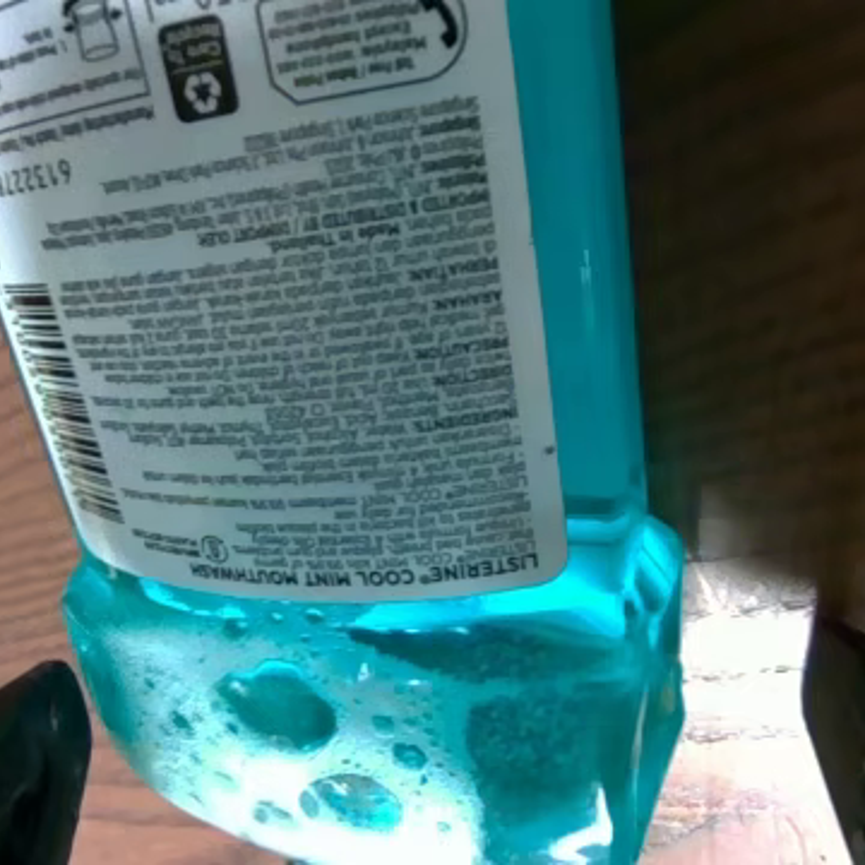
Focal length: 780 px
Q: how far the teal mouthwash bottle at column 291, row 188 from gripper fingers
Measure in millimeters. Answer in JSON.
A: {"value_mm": 65}
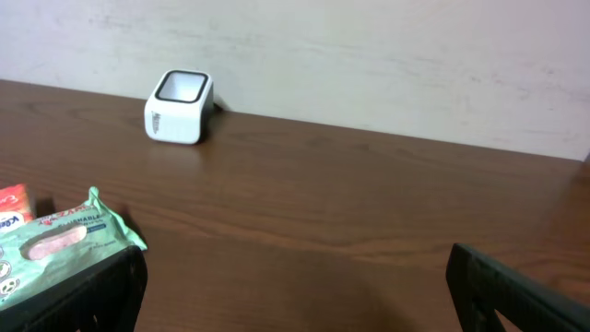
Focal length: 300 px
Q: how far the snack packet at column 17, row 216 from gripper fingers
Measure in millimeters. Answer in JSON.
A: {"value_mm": 308}
